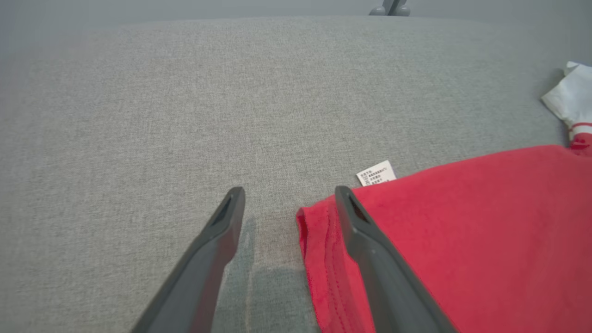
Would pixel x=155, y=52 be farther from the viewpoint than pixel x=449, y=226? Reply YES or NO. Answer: YES
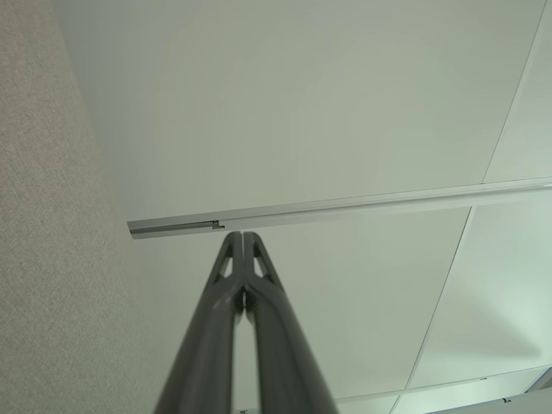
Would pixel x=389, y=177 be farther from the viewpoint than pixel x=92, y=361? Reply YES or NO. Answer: YES
